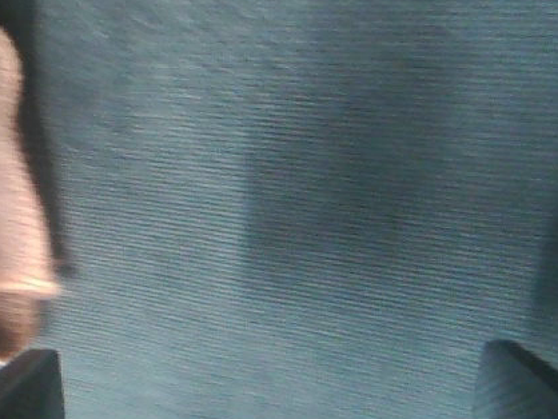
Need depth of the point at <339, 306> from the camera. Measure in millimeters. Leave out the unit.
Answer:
155
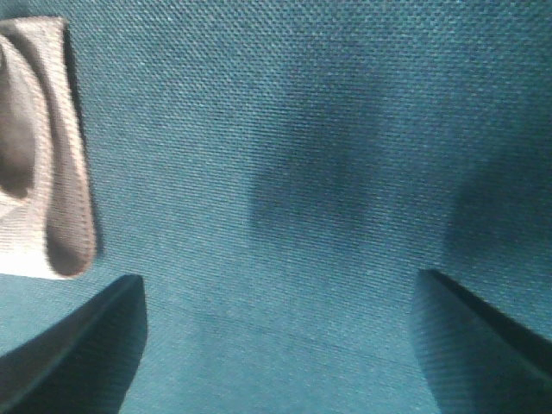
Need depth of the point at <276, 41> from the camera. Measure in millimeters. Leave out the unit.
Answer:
135
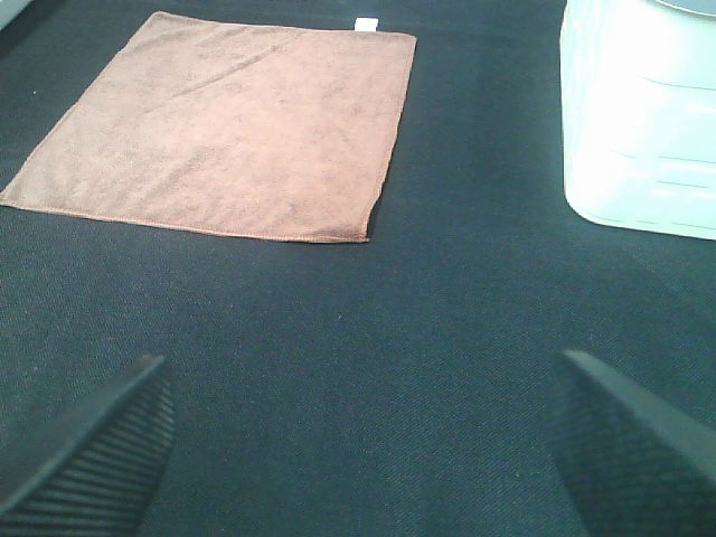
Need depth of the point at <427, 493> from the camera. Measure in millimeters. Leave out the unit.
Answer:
341
